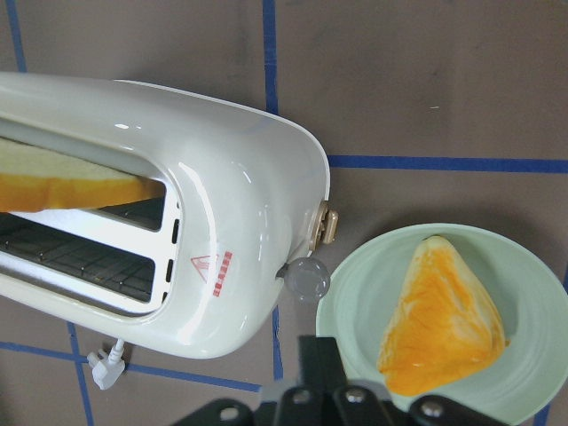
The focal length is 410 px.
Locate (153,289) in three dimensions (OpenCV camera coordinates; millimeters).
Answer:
(-70, 41, 218)

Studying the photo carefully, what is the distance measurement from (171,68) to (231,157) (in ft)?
0.656

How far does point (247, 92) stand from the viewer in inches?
13.37

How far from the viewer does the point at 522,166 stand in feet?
0.997

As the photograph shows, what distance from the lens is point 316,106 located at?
32.9 centimetres

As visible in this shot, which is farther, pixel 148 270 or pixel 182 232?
pixel 148 270

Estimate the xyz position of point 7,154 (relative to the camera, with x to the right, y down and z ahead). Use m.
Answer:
(-0.122, -0.026, 0.180)

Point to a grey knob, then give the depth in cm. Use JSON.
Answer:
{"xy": [308, 278], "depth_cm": 21.1}

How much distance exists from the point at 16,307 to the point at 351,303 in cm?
39.9

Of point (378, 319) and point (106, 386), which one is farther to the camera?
point (106, 386)

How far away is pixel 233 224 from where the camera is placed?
0.193 m

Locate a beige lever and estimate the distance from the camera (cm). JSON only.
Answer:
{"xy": [328, 226], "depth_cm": 30.3}

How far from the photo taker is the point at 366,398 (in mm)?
112

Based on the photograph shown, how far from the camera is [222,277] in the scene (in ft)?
0.657

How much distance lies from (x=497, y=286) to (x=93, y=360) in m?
0.413

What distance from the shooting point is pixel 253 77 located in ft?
1.097

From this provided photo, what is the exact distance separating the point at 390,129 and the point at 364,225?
82 mm

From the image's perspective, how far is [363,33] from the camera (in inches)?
12.00

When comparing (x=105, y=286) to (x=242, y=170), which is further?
(x=105, y=286)
